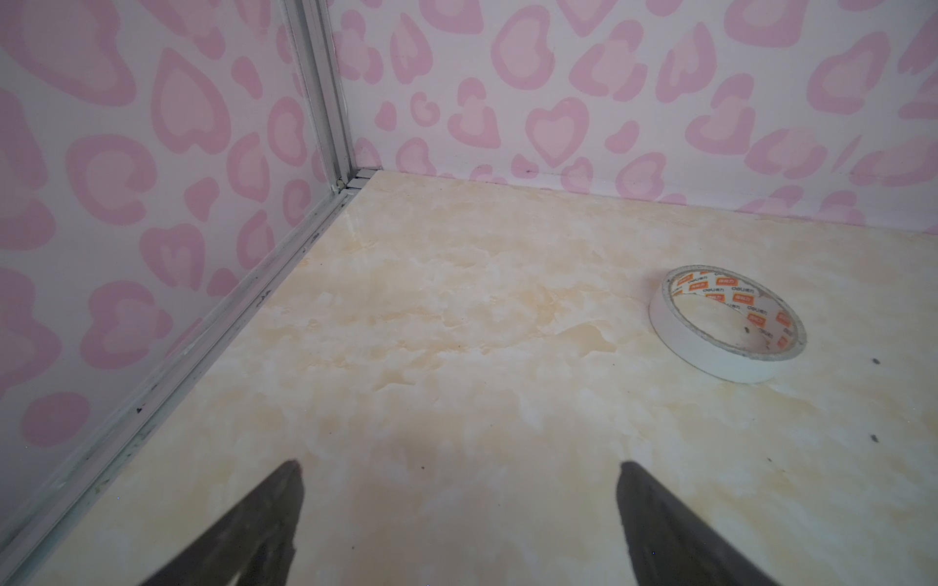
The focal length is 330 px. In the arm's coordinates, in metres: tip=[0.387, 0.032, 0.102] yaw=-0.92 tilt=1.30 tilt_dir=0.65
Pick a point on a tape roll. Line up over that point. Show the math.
Tape roll: at (724, 361)
Where the gripper would land: (451, 562)
Offset right in the image ≈ 0.183 m
Offset up in the image ≈ 0.096 m
Image right, in the arm's axes = (cos(yaw), sin(yaw)) = (cos(-0.92), sin(-0.92)) = (0.606, -0.796)
Image up, in the arm's axes = (-sin(yaw), cos(yaw)) = (0.796, 0.606)
Move = offset right * image right + offset up * image up = 0.183 * (0.606, -0.796) + 0.096 * (0.796, 0.606) = (0.187, -0.087) m
New position = tip + move = (0.387, 0.032) + (0.187, -0.087) = (0.574, -0.055) m
Length of the move = sqrt(0.187^2 + (-0.087)^2) = 0.206 m
Lined up to begin with (within 0.02 m)? 0.206 >= 0.02, so no
